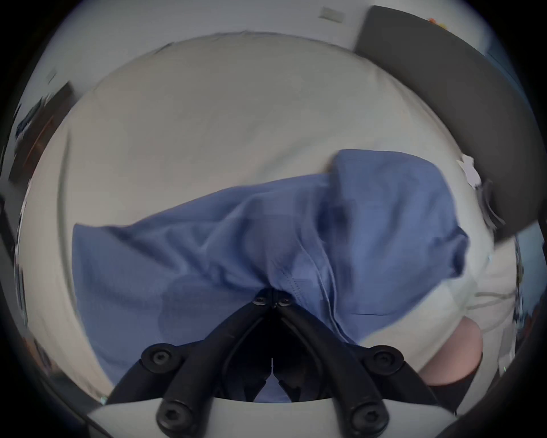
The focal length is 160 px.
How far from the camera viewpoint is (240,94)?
184 mm

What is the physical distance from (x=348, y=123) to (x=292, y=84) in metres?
0.122

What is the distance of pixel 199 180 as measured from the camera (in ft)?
0.428

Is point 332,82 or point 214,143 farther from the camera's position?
point 332,82

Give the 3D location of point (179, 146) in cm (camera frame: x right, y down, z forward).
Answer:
(-9.7, -7.6, 13.9)

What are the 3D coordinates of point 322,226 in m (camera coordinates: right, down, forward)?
(0.035, 0.005, 0.115)

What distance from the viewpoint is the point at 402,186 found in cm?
12.5

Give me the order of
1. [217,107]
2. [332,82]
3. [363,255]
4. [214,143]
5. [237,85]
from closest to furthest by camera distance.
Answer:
1. [363,255]
2. [214,143]
3. [217,107]
4. [237,85]
5. [332,82]

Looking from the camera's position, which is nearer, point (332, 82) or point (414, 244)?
point (414, 244)

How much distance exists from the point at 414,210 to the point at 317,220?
0.108m

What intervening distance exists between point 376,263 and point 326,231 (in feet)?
0.176

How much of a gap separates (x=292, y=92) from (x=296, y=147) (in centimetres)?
13.1

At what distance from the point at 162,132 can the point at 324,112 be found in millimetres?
213

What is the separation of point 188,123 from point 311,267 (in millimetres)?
198

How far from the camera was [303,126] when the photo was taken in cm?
16.9

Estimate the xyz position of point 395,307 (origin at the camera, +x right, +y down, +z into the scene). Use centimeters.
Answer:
(12.5, 9.0, 12.0)

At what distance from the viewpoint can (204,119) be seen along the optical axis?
6.18 inches

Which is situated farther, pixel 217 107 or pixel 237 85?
pixel 237 85

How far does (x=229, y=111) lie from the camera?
165 millimetres

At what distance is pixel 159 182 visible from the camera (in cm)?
12.6

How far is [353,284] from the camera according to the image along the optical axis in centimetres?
10.5

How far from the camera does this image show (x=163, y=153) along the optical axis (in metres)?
0.135

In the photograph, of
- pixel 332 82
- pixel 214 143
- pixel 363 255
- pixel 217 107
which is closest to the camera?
pixel 363 255
